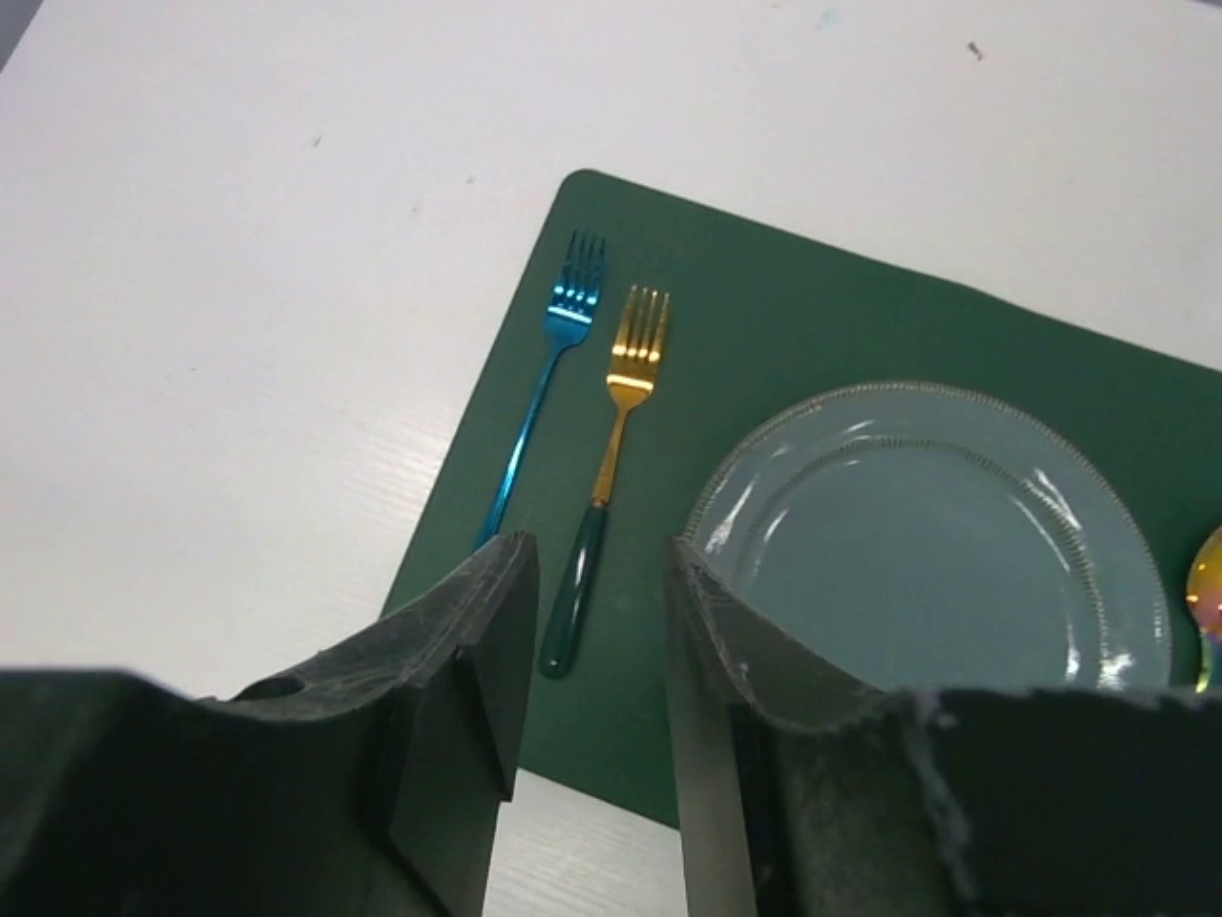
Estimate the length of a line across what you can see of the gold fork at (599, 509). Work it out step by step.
Physical size ≈ 19.9 cm
Opposite edges: (559, 677), (652, 289)
Size in pixels = √((652 - 559)² + (677 - 289)²) = 399 px
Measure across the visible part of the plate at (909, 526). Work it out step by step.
Physical size ≈ 20.6 cm
Opposite edges: (686, 537), (1138, 533)
Size in pixels = √((1138 - 686)² + (537 - 533)²) = 452 px
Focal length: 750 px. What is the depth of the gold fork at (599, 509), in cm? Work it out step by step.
Depth = focal length · physical size / size in pixels = 750 · 19.9 / 399 = 37.4 cm
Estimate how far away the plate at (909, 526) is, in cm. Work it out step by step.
Depth = focal length · physical size / size in pixels = 750 · 20.6 / 452 = 34.2 cm
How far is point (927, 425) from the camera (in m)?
0.355
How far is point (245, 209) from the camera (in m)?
0.409
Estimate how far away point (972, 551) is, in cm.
35.0
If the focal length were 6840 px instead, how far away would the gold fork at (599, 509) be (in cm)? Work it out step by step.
Depth = focal length · physical size / size in pixels = 6840 · 19.9 / 399 = 341.1 cm
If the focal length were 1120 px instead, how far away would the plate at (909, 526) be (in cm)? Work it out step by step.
Depth = focal length · physical size / size in pixels = 1120 · 20.6 / 452 = 51.0 cm
